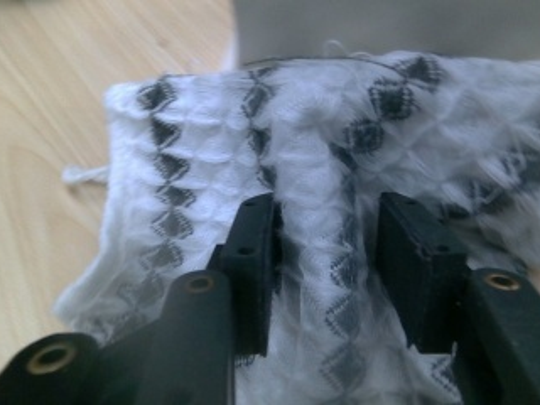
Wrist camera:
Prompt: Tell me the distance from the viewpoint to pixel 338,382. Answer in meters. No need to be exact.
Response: Estimated at 0.08 m.

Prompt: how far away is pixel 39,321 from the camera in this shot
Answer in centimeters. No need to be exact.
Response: Roughly 12 cm.

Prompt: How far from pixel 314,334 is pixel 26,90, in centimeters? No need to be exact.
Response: Best guess: 18 cm.

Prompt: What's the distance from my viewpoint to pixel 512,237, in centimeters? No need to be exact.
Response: It's 9 cm away.

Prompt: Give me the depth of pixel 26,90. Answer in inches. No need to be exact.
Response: Approximately 7 in.

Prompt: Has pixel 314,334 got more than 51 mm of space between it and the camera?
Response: yes

